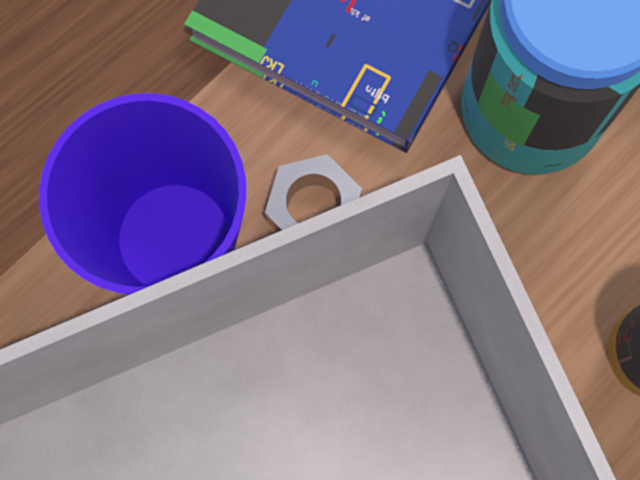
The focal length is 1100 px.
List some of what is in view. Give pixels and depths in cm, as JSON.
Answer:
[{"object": "cup", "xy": [142, 192], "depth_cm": 50.6}]

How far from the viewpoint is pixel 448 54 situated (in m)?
0.504

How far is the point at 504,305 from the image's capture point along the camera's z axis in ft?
1.304

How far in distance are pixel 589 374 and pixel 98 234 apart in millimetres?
225

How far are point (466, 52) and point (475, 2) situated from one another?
0.085 feet

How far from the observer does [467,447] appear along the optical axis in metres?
0.483

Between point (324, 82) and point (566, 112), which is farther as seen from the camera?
point (324, 82)

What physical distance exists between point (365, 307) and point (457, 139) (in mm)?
91

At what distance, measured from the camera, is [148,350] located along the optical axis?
1.533ft

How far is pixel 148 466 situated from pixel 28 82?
0.191 meters

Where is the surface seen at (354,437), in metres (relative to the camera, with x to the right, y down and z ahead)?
(0.015, 0.087, 0.485)

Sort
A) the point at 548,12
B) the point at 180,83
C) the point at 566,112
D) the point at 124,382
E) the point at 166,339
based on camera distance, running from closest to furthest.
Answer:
the point at 548,12
the point at 566,112
the point at 166,339
the point at 124,382
the point at 180,83

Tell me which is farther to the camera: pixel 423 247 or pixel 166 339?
pixel 423 247

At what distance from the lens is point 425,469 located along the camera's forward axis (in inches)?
18.95

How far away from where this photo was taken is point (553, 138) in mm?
453

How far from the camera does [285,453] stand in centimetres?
48.4

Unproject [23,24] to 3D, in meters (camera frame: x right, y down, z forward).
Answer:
(-0.143, -0.104, 0.532)

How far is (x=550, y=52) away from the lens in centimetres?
39.2
